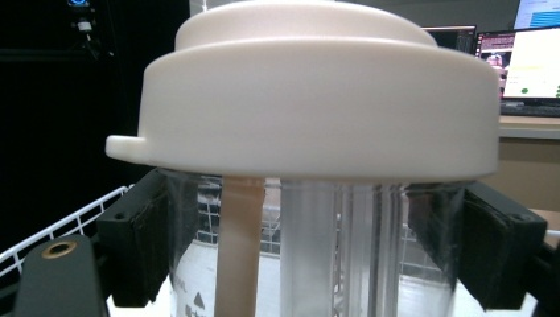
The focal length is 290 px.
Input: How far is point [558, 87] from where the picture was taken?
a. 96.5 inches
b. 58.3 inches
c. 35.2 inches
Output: b. 58.3 inches
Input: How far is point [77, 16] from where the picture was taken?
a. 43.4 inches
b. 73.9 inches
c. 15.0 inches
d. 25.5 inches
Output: a. 43.4 inches
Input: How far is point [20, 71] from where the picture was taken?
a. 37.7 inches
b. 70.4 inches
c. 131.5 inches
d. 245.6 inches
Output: a. 37.7 inches
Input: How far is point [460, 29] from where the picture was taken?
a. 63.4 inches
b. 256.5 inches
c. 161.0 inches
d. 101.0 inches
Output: a. 63.4 inches
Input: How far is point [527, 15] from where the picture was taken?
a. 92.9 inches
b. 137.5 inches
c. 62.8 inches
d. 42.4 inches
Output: c. 62.8 inches
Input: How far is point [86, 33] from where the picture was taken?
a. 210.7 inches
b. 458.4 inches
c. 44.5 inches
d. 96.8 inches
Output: c. 44.5 inches
